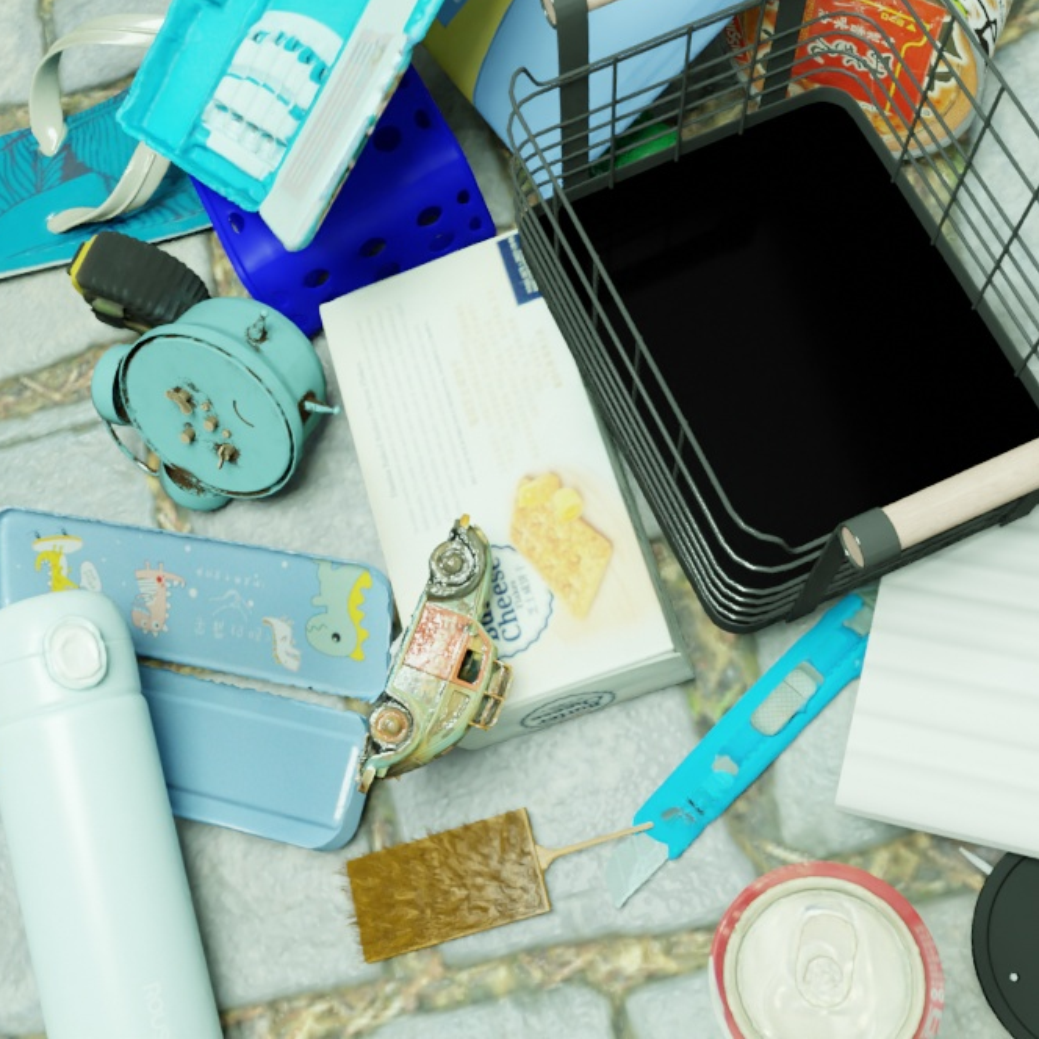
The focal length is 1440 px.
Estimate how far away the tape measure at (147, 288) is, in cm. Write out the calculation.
Edges: (101, 231), (169, 323)
Physical size ≈ 5.6 cm
Size in the image = √((169 - 101)² + (323 - 231)²) = 114 px
Depth = focal length × physical size / size in the image = 1440 × 5.6 / 114 = 70.7 cm
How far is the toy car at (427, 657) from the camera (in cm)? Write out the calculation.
Edges: (464, 516), (362, 792)
Physical size ≈ 11.2 cm
Size in the image = √((464 - 362)² + (792 - 516)²) = 294 px
Depth = focal length × physical size / size in the image = 1440 × 11.2 / 294 = 54.9 cm
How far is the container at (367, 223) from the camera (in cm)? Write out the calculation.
Edges: (233, 270), (462, 147)
Physical size ≈ 12.2 cm
Size in the image = √((462 - 233)² + (270 - 147)²) = 260 px
Depth = focal length × physical size / size in the image = 1440 × 12.2 / 260 = 67.6 cm
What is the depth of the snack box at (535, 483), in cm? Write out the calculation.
Edges: (417, 266), (581, 716)
Physical size ≈ 20.7 cm
Size in the image = √((581 - 417)² + (716 - 266)²) = 479 px
Depth = focal length × physical size / size in the image = 1440 × 20.7 / 479 = 62.2 cm
